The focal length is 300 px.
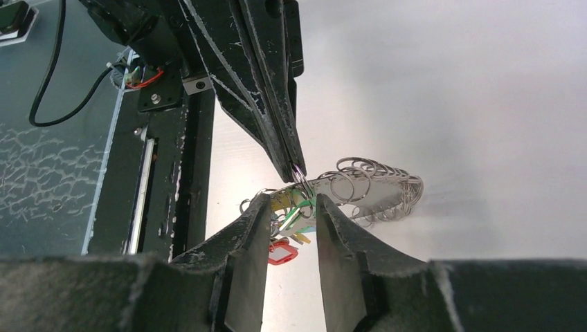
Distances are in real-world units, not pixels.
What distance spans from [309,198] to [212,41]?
8.9cm

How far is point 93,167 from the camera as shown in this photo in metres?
0.41

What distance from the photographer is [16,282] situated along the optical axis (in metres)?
0.03

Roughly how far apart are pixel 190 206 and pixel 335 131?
0.20 metres

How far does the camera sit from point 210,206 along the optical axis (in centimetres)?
35.3

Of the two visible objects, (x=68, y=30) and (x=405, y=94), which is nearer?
(x=405, y=94)

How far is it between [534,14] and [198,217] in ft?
1.53

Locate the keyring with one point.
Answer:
(376,182)

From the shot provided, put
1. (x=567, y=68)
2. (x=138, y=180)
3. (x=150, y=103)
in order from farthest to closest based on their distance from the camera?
(x=150, y=103) > (x=138, y=180) > (x=567, y=68)

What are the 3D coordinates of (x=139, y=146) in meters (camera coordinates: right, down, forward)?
(-0.216, -0.027, 0.407)

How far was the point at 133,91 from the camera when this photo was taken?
455 mm

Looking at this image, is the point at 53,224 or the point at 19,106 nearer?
the point at 53,224

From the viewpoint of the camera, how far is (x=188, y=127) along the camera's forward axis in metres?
0.41

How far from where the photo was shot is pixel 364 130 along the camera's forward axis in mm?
342

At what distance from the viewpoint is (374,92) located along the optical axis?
0.36 metres

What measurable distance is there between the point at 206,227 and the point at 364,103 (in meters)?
0.24

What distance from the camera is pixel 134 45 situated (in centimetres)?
40.8

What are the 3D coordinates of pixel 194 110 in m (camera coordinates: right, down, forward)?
(-0.144, -0.080, 0.423)
